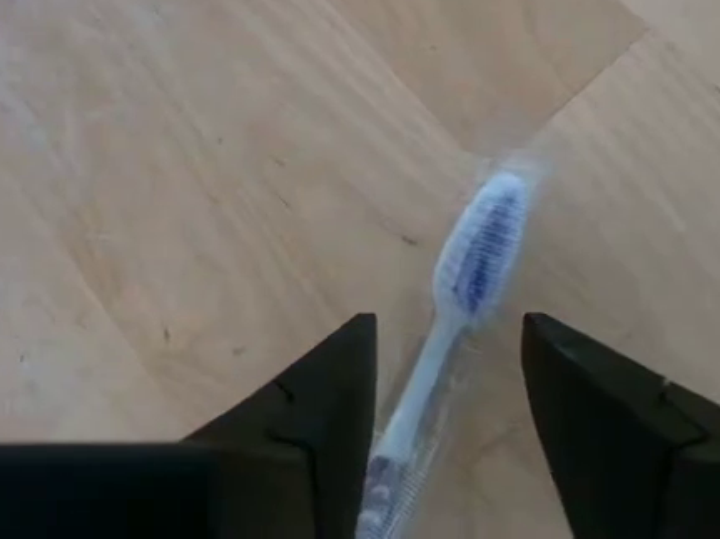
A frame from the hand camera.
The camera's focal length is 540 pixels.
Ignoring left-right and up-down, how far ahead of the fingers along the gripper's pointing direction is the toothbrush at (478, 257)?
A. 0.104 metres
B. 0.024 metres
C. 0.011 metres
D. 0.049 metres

C.

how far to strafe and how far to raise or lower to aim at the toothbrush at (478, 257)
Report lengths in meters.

right: 0.007 metres, then up: 0.012 metres

